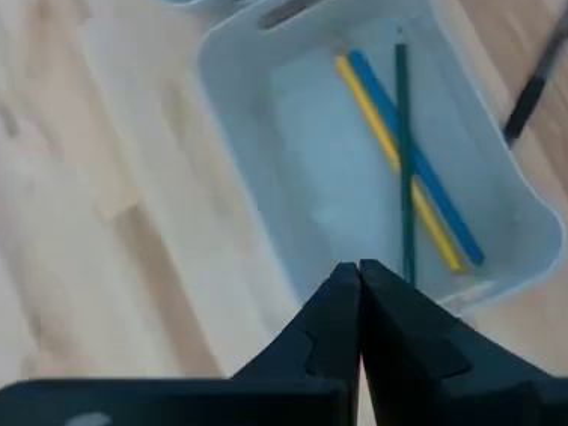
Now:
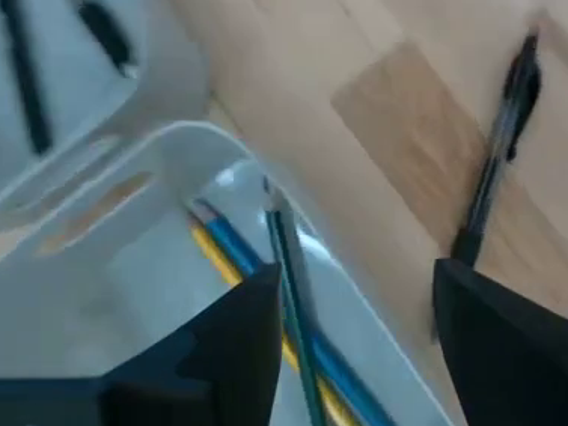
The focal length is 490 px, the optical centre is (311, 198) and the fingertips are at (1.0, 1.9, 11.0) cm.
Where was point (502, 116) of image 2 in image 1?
out of view
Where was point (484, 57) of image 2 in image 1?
out of view
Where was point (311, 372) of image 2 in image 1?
[407, 176]
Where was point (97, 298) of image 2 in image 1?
[256, 101]
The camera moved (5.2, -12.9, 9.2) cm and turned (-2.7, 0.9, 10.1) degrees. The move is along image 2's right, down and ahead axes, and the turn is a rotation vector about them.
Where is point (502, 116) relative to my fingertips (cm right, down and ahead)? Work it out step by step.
In image 1: out of view, so can't triangulate
Depth by eye ≈ 21.5 cm
Right of the camera ≈ 8.5 cm
Down from the camera ≈ -3.7 cm
From the fingertips = (right, down, depth) - fingertips = (8.5, -3.7, 21.5) - (1.0, 1.9, 11.0) = (7.5, -5.6, 10.5) cm
Between the fingers? no
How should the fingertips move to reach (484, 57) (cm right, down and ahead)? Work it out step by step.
In image 1: out of view, so can't triangulate
Depth by eye ≈ 21.7 cm
Right of the camera = (x - centre x) · depth / focal length = (484 - 311) · 21.7 / 490 = 7.7 cm
Down from the camera = (y - centre y) · depth / focal length = (57 - 198) · 21.7 / 490 = -6.2 cm
From the fingertips = (right, down, depth) - fingertips = (7.7, -6.2, 21.7) - (1.0, 1.9, 11.0) = (6.7, -8.1, 10.7) cm
Between the fingers? no
